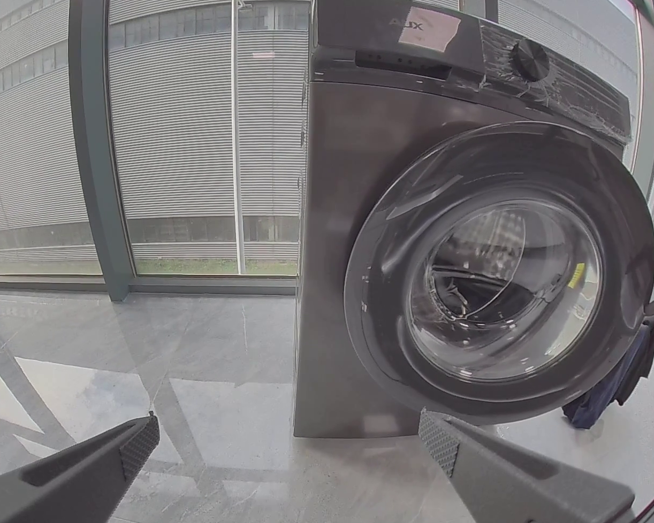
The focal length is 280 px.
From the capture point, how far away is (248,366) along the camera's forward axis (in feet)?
2.63

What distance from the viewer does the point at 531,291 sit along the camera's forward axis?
475 mm

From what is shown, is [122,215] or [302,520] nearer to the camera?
[302,520]

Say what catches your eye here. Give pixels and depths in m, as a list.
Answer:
- machine [413, 191]: 0.335 m

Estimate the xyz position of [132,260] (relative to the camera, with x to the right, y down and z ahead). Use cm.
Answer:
(-89.6, -1.4, 110.5)

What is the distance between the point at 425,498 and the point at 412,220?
592mm

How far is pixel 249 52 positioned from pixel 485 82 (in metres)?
0.89

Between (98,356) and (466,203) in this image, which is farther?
(98,356)

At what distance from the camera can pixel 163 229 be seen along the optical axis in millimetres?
1077

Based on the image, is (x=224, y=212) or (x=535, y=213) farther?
(x=224, y=212)

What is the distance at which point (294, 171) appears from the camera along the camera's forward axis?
106.2cm

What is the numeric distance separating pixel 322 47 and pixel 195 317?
1000 millimetres

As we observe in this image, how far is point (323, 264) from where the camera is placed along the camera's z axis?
1.308 ft

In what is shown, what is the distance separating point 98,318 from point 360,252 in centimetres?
113.8

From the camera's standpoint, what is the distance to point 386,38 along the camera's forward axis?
0.898 feet

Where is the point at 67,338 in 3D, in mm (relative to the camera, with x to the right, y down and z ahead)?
(-975, 287, 752)

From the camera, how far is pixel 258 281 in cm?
119.9

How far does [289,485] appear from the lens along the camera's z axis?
1.600 feet
